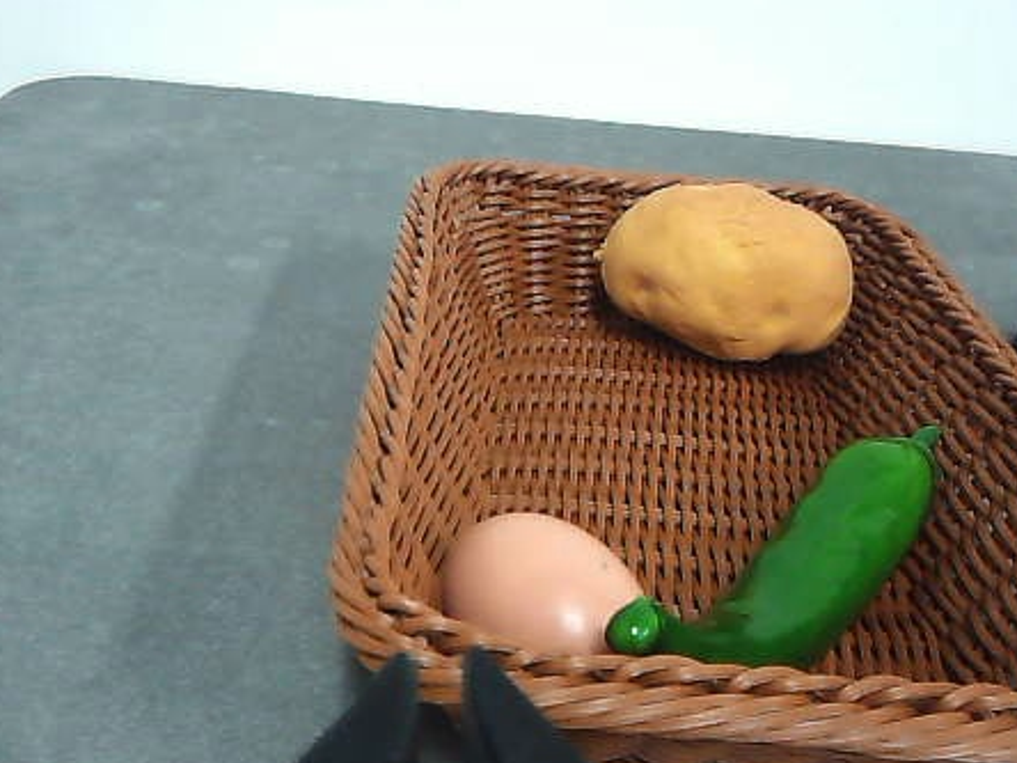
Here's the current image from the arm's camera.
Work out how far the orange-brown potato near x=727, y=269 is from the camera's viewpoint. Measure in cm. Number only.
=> 37.2
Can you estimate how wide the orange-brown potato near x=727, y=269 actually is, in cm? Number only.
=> 9.1
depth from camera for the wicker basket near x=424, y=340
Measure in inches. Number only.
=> 12.2
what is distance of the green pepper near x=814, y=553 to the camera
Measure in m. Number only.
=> 0.274
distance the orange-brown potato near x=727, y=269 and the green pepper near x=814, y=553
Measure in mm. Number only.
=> 133
